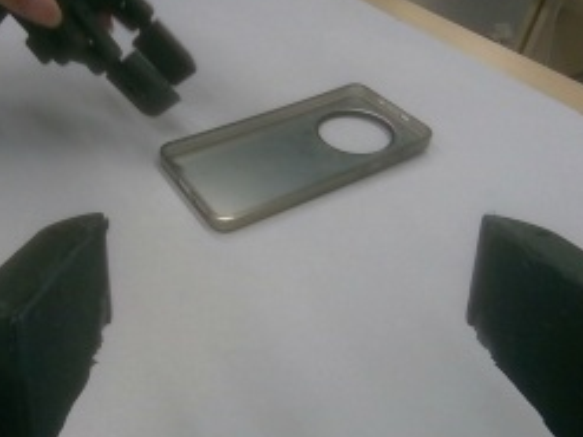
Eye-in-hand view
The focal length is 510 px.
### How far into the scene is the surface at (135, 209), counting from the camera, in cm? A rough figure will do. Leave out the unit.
28

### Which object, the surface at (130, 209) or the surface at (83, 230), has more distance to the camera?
surface at (130, 209)

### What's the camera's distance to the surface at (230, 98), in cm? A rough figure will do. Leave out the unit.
38

